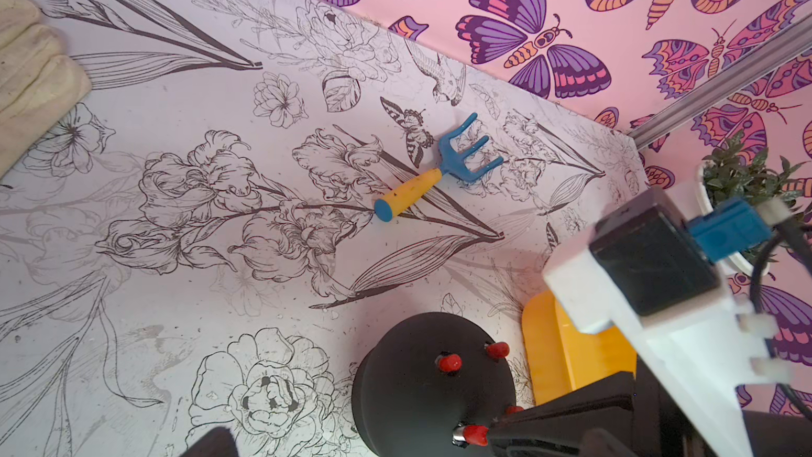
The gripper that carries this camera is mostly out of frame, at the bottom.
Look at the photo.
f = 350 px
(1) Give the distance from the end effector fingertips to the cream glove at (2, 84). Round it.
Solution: 37 cm
